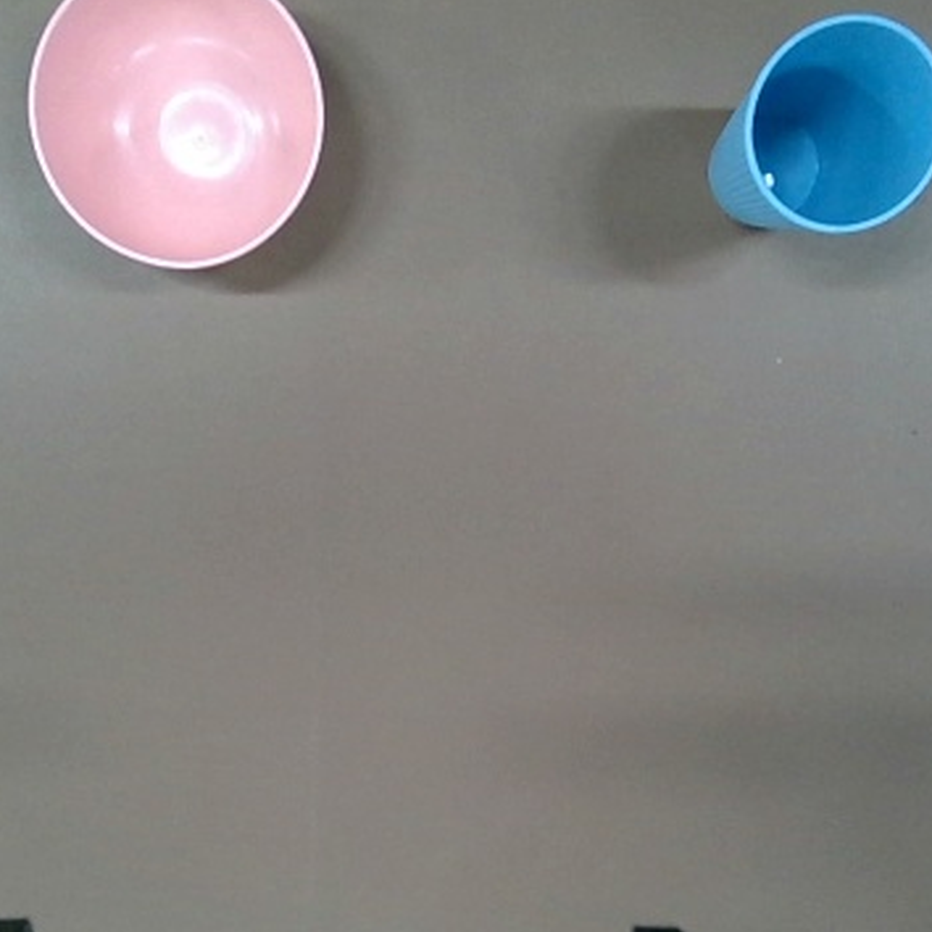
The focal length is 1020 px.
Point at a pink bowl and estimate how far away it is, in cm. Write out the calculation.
Pixel: (177, 119)
Endpoints: (71, 213), (280, 5)
Apparent size = sqrt((280 - 71)**2 + (213 - 5)**2) = 295 px
True size ~ 13.5 cm
Depth = focal length * true size / apparent size = 1020 * 13.5 / 295 = 46.7 cm
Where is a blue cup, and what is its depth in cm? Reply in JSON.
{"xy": [833, 146], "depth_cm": 49.1}
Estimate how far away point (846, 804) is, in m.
0.586
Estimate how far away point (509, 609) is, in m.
0.563
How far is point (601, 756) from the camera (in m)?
0.582
